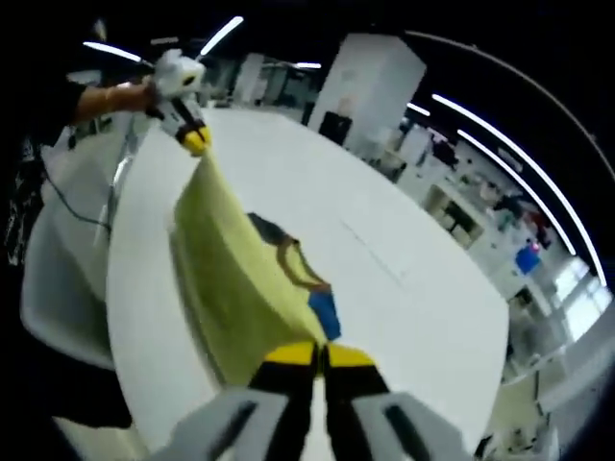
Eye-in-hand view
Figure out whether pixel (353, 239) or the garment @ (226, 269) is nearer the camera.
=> the garment @ (226, 269)
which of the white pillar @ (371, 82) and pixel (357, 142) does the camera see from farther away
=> pixel (357, 142)
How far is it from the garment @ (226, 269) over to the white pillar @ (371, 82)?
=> 304 cm
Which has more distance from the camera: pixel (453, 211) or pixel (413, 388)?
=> pixel (453, 211)
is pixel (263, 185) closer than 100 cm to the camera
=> yes
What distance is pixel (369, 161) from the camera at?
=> 289 cm
